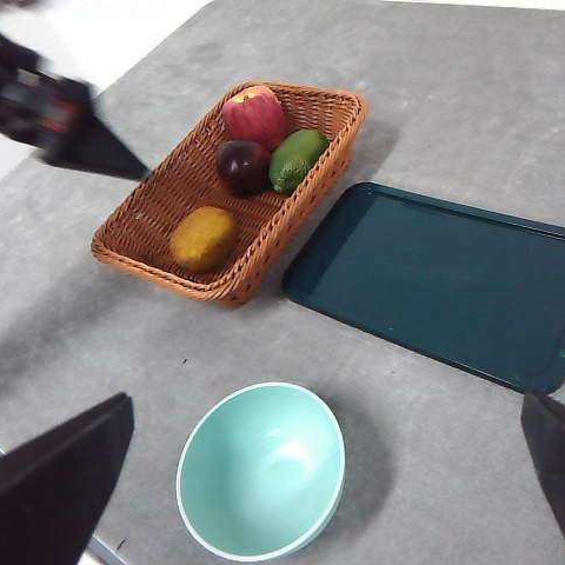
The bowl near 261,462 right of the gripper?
no
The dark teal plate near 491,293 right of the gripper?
yes
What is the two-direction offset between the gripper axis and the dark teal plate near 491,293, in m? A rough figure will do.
right by 0.14 / down by 0.10
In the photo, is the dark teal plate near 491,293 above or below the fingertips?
above
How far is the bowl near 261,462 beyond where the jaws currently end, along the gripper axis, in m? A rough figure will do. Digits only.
0.23
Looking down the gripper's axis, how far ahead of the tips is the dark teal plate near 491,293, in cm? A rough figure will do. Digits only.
32
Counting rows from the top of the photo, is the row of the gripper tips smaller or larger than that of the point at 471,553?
smaller
